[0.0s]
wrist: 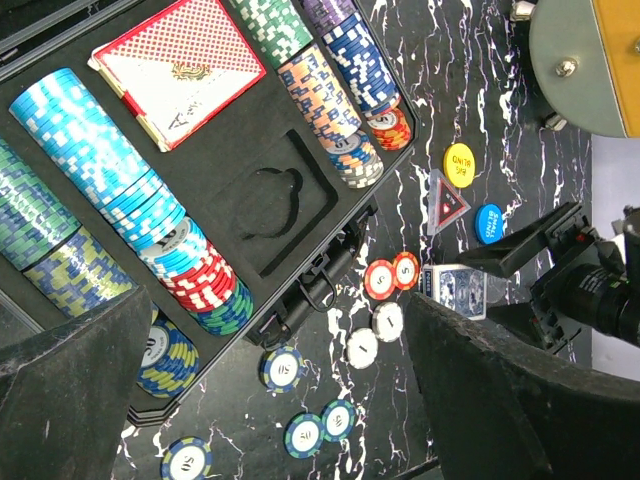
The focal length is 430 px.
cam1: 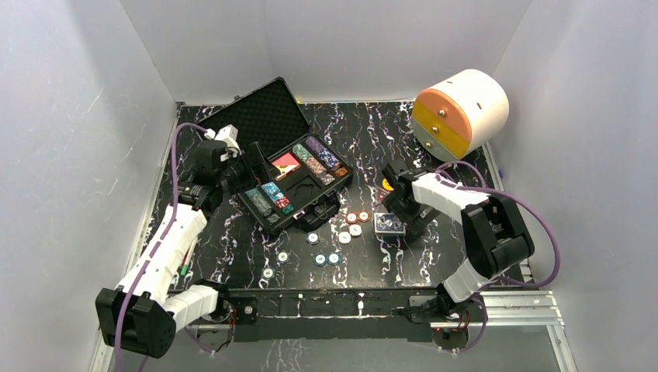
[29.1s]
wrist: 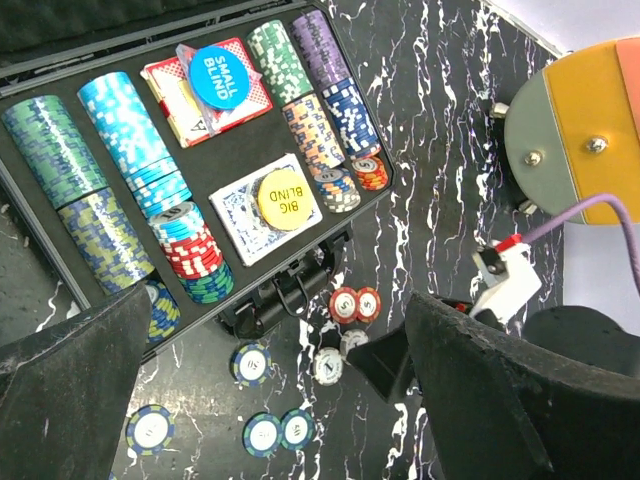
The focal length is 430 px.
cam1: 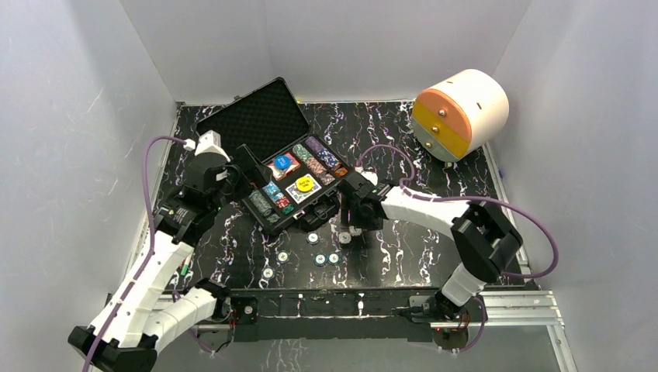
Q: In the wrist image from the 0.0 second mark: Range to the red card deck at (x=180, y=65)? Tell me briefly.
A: Looks like 25 cm.
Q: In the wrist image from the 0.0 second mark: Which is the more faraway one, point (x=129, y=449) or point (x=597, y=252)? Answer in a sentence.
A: I think point (x=597, y=252).
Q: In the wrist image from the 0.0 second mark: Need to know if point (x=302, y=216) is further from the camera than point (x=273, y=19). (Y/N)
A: Y
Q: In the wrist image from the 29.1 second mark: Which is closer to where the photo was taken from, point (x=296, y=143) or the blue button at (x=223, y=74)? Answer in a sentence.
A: It's the blue button at (x=223, y=74).
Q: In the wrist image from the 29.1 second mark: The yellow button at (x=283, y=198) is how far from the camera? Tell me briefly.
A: Around 36 cm.
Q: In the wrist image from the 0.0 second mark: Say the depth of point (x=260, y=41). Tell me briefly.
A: About 29 cm from the camera.
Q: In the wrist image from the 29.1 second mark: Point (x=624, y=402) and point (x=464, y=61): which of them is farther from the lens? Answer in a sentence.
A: The more distant is point (x=464, y=61).
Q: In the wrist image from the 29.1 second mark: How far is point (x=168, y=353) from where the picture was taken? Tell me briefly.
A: Around 36 cm.
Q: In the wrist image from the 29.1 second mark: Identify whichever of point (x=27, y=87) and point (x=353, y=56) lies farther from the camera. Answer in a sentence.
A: The more distant is point (x=353, y=56).
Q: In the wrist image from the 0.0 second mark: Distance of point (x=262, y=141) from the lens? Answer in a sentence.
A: It's roughly 30 cm from the lens.
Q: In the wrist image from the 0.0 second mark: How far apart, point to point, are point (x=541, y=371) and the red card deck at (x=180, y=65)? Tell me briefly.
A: approx 25 cm
